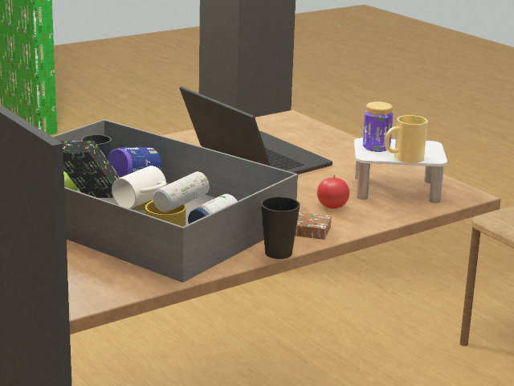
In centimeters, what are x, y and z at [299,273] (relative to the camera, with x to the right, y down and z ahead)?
(16.1, 30.8, 423.2)

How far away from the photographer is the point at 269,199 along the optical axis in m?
2.371

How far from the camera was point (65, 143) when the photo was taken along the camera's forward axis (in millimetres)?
2489

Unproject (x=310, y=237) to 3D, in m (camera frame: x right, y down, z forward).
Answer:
(0.119, 0.099, 2.465)

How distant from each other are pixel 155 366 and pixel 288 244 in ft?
4.453

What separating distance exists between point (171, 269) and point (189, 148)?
0.495m

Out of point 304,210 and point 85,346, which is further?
point 85,346

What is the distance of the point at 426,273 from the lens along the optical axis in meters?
4.271

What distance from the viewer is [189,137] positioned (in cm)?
307.9

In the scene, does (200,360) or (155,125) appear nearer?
(200,360)

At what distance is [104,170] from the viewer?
2.507m

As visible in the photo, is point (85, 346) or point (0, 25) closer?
point (85, 346)

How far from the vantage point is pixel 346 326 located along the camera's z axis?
3.855m

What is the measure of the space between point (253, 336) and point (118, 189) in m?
1.388

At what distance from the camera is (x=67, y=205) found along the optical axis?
93.96 inches

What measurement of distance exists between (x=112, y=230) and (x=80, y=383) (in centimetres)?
126.9

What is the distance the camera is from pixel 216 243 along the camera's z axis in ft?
7.553

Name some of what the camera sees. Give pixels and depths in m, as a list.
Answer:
- box (313, 225): 2.463 m
- can (181, 191): 2.374 m
